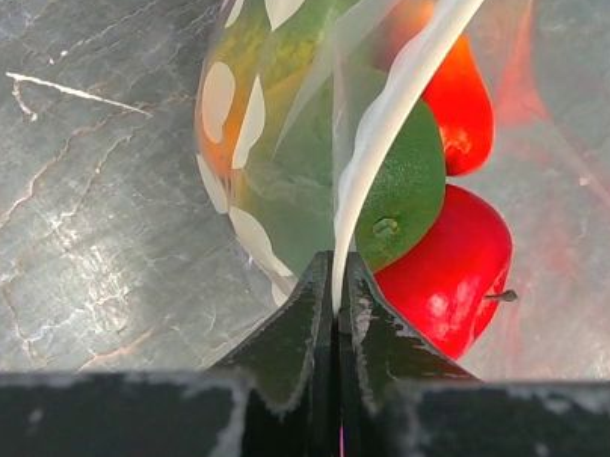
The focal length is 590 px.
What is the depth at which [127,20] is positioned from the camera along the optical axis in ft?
0.966

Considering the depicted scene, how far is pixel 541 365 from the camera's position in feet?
1.296

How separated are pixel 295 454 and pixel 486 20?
1.117ft

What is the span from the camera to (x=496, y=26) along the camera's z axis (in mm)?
340

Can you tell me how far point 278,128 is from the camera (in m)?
0.194

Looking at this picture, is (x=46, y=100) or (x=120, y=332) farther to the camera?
(x=120, y=332)

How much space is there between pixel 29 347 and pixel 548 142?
0.322 meters

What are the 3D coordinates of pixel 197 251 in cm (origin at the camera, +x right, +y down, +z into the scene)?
(-5.8, 1.2, 32.6)

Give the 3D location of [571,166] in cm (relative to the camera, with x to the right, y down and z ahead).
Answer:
(17.4, -4.0, 37.1)

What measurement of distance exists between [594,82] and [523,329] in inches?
6.63

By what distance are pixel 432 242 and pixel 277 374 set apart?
15.7 centimetres

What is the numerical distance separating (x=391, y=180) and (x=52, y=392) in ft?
0.541

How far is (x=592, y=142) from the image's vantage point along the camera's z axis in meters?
0.371

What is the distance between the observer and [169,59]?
0.994 feet

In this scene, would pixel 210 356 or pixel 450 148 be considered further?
pixel 210 356

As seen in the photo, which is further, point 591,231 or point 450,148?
point 591,231

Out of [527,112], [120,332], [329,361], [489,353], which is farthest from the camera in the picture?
[489,353]

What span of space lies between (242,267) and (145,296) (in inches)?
2.09

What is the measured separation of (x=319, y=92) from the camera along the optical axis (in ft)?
0.607

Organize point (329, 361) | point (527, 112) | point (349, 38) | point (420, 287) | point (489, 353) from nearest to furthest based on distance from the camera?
point (329, 361)
point (349, 38)
point (420, 287)
point (527, 112)
point (489, 353)

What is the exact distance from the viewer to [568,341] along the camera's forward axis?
39.7 centimetres

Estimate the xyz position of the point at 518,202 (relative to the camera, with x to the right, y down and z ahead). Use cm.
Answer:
(13.6, -1.6, 36.7)

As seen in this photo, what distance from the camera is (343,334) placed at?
0.308ft
